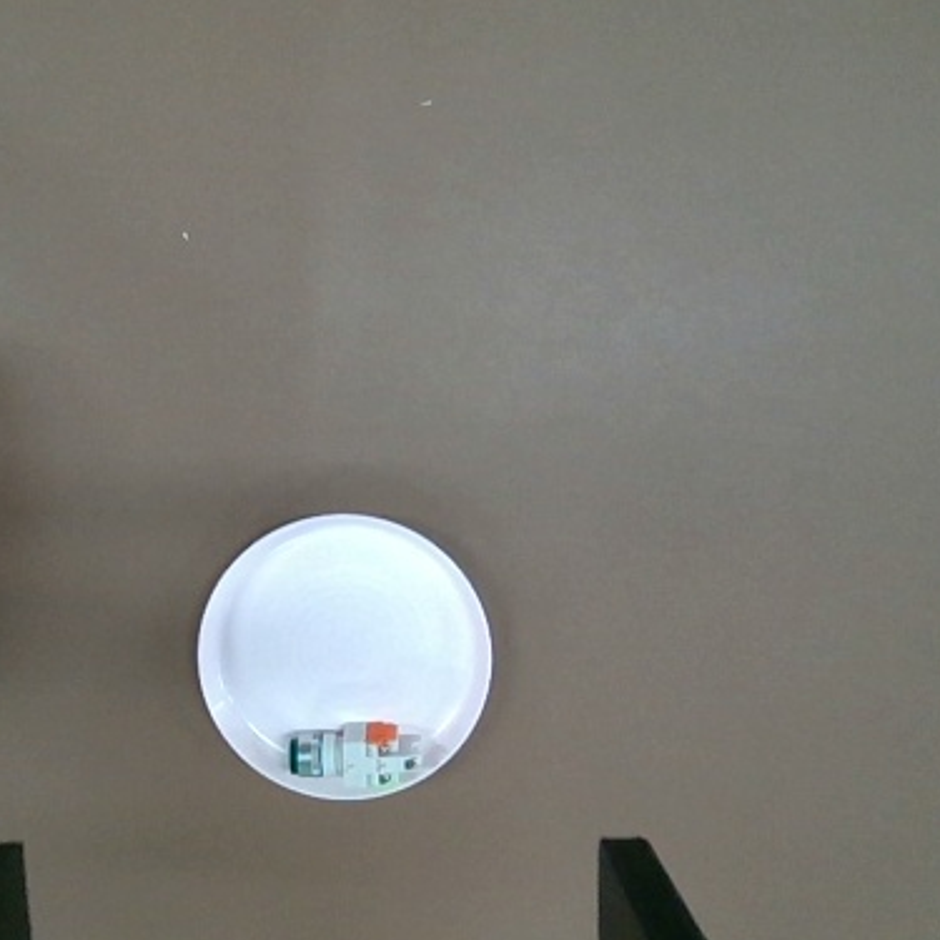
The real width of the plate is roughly 18 cm.
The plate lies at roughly 62 cm from the camera.
